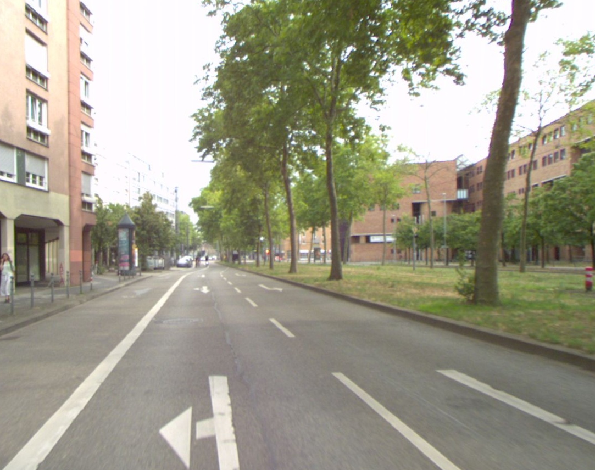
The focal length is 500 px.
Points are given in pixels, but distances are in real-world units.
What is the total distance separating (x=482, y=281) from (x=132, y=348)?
7913 mm

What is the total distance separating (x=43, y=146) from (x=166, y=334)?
15.3 metres

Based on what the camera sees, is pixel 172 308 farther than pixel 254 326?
Yes

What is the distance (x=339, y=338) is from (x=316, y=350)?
131 centimetres

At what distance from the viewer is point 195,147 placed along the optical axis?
34020 millimetres

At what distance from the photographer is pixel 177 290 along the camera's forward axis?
2324 centimetres

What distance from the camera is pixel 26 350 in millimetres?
8530

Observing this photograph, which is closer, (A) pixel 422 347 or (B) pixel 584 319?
(A) pixel 422 347

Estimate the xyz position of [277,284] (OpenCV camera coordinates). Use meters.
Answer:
(-1.30, 2.64, 26.56)

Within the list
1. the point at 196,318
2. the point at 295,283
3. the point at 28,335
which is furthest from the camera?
the point at 295,283

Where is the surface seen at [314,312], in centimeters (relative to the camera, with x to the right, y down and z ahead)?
(34, 218, 1428)

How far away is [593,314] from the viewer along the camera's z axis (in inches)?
445

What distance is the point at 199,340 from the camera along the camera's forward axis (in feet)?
31.9

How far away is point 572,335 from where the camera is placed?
30.5ft

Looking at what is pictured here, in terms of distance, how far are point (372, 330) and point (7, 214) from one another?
15.3 meters

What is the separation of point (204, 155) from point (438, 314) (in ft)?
78.3

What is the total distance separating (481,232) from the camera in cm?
1235

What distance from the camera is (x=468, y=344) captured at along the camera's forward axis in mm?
9490

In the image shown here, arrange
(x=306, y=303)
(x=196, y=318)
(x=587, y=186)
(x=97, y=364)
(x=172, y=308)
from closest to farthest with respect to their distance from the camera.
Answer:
(x=97, y=364) < (x=196, y=318) < (x=172, y=308) < (x=306, y=303) < (x=587, y=186)

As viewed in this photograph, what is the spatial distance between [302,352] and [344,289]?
11350mm

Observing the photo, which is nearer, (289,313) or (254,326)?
(254,326)

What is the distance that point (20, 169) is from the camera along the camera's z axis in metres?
19.5

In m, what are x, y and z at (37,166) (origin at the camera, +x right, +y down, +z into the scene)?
(-11.91, -3.18, 21.12)
